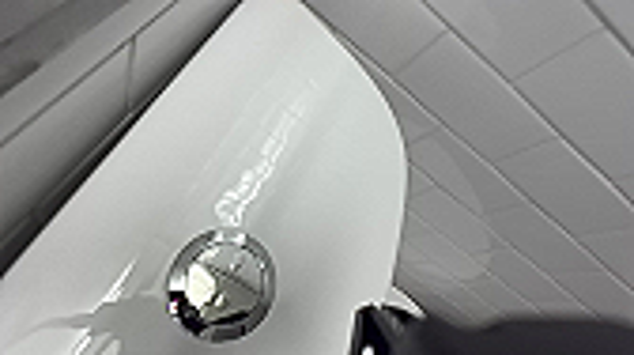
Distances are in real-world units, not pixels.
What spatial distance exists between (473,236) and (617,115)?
0.840 ft

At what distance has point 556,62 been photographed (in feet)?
0.936

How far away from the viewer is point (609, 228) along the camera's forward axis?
39.2cm

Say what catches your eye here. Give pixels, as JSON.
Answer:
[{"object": "chrome flush button", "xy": [220, 281]}]

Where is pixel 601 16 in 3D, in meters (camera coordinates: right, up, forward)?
(0.218, 0.128, 0.252)

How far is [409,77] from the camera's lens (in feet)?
1.168

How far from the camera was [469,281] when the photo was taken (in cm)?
61.5

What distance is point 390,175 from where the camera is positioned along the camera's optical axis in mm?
292

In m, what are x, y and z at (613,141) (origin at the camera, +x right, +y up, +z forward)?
(0.283, 0.042, 0.315)

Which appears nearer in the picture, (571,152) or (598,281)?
(571,152)

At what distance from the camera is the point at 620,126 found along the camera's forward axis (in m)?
0.302

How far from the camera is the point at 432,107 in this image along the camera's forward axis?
372mm

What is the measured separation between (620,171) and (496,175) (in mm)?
112

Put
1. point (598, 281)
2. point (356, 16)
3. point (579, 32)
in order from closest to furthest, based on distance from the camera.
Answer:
point (579, 32)
point (356, 16)
point (598, 281)

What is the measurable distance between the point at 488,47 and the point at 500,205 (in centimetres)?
22.2

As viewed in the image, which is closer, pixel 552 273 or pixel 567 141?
pixel 567 141

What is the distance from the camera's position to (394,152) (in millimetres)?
301

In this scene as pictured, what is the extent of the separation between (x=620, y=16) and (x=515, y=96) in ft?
0.296
